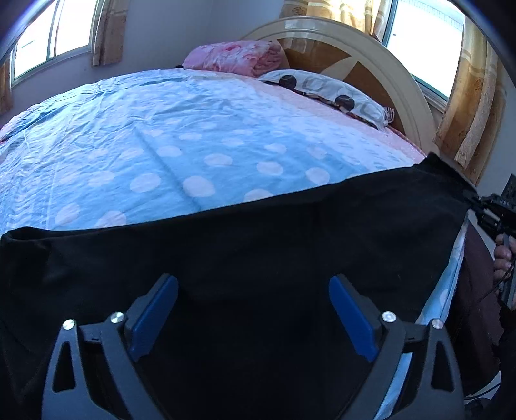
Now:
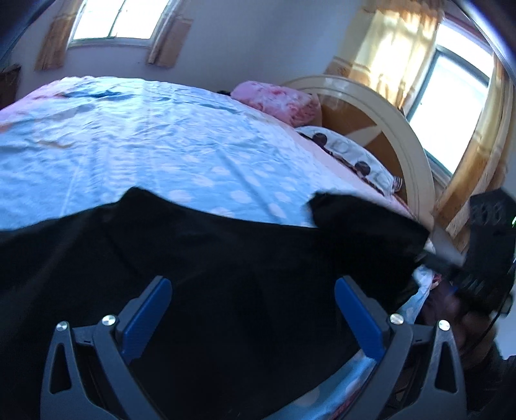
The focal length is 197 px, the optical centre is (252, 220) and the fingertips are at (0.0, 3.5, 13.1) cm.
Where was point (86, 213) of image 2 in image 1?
out of view
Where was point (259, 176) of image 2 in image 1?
[186, 141]
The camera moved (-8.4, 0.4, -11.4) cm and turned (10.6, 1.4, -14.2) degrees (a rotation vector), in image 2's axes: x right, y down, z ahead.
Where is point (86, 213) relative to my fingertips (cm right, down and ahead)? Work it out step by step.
In image 1: out of view, so can't triangulate
Estimated depth ≈ 12.5 cm
Right of the camera ≈ -14.2 cm
Down from the camera ≈ -0.6 cm
From the fingertips = (right, down, depth) − fingertips = (-14.2, -0.6, 12.5) − (0.0, 3.5, 13.1) = (-14.2, -4.1, -0.6) cm
Is that point where the fingertips would close? no
